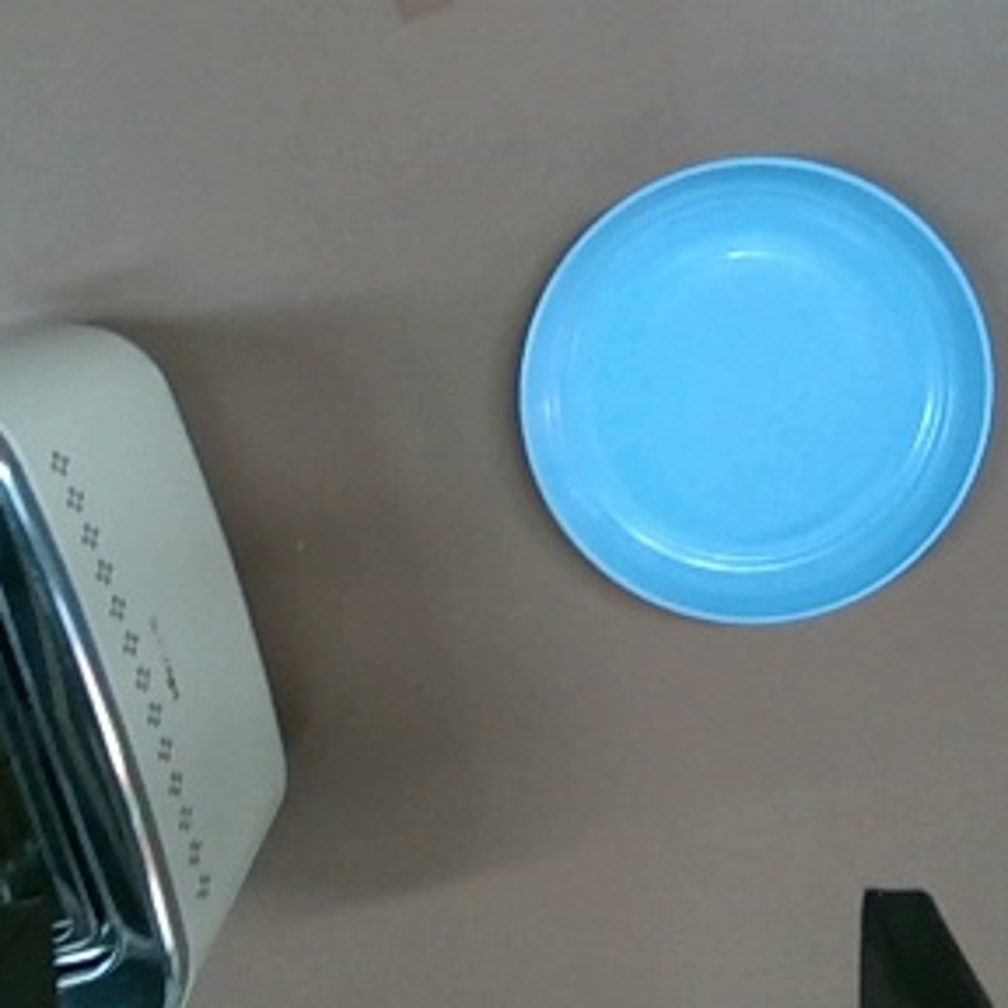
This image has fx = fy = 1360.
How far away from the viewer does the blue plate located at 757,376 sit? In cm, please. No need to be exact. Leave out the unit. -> 59
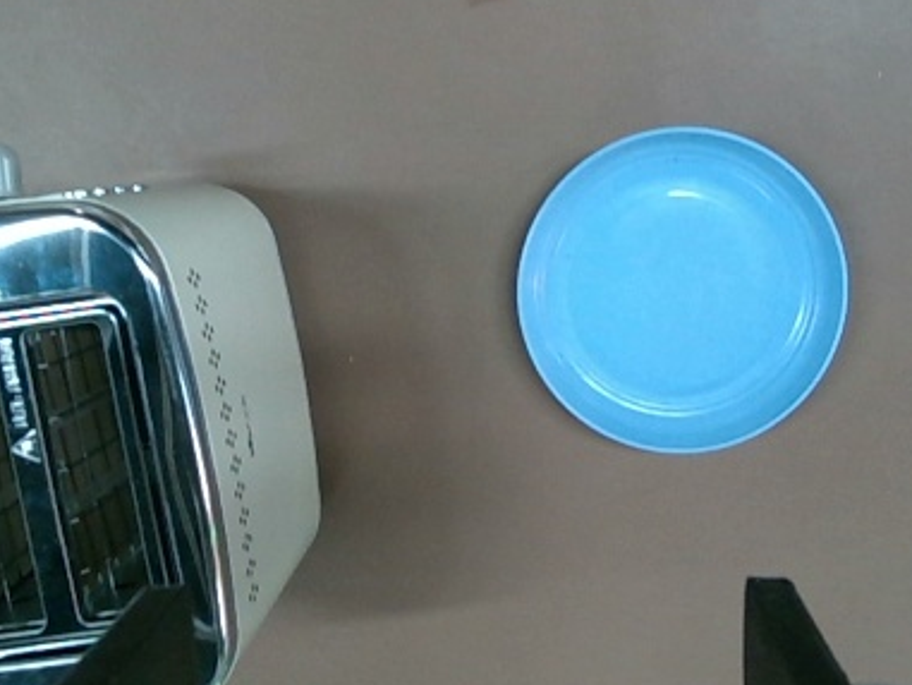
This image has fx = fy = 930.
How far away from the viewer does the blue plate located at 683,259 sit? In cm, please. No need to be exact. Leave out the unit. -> 57
